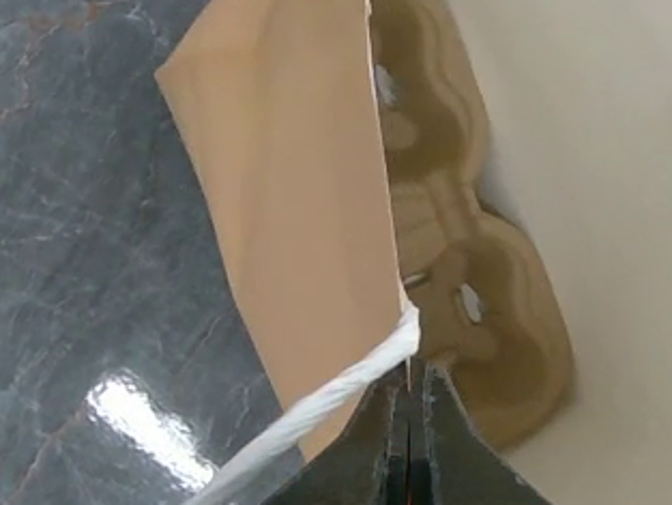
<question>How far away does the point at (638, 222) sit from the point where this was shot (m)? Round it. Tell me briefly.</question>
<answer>About 0.26 m from the camera.</answer>
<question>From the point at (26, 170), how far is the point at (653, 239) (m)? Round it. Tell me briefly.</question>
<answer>Straight line: 0.28 m.</answer>
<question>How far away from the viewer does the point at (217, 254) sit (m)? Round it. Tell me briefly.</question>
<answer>It's roughly 0.40 m from the lens.</answer>
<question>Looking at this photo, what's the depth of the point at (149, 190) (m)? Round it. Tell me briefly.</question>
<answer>Roughly 0.40 m from the viewpoint.</answer>
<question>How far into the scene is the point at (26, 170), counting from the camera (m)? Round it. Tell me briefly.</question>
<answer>Approximately 0.39 m.</answer>
